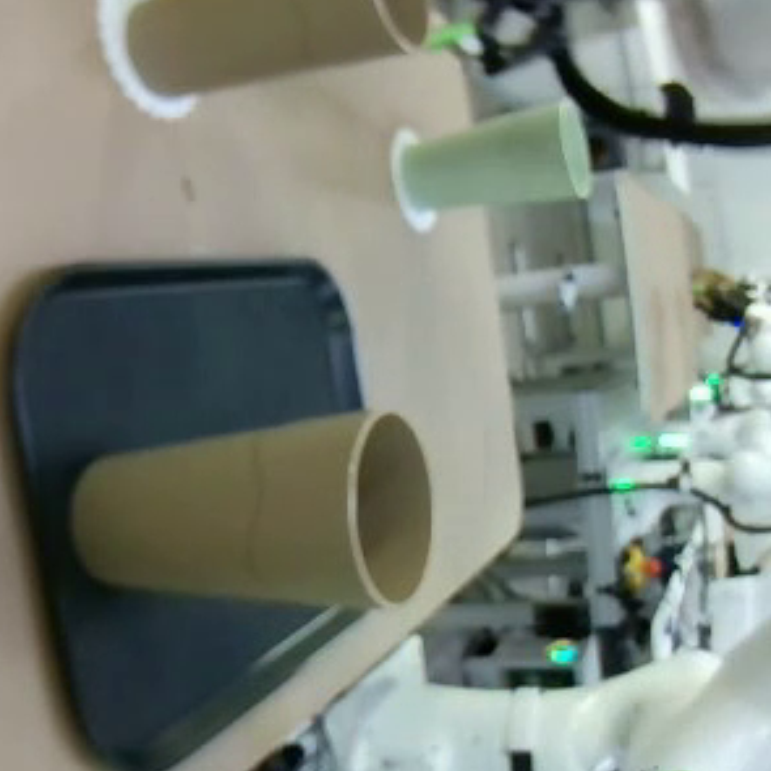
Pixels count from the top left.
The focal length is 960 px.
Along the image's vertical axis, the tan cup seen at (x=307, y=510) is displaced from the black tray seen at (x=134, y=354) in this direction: down.
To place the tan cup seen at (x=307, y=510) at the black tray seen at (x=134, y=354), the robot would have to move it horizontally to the left in the image.
